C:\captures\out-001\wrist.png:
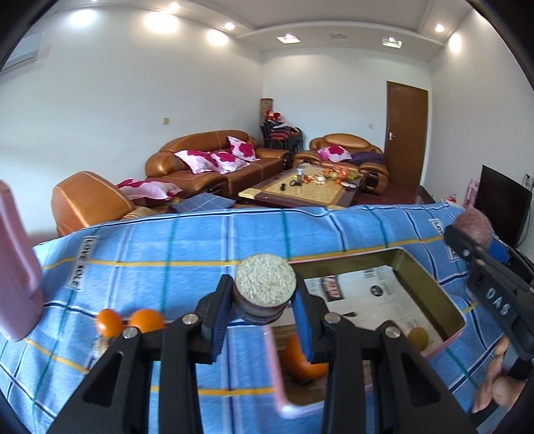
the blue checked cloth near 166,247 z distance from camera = 0.25 metres
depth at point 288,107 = 3.71 metres
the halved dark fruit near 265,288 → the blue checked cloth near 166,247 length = 0.20 metres
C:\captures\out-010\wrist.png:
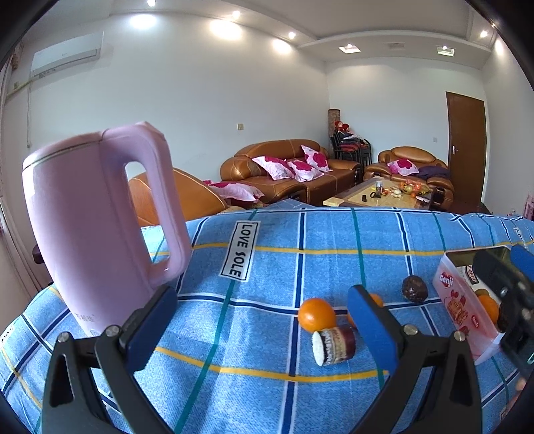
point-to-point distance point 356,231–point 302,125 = 3.54 metres
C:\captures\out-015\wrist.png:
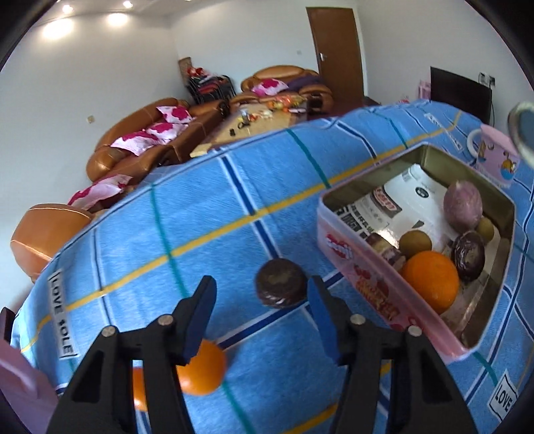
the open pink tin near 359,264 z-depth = 0.12 metres
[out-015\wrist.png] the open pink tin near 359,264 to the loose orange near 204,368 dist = 0.11 metres
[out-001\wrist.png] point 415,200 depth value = 2.69 metres
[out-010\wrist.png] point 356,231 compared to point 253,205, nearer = point 356,231
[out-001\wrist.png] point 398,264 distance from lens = 0.24 metres
